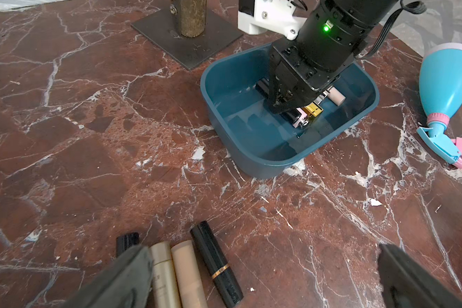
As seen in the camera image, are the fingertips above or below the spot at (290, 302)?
Above
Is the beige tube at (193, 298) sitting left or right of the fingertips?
Left
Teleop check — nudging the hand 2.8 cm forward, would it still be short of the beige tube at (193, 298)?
Yes
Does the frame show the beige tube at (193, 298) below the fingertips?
Yes
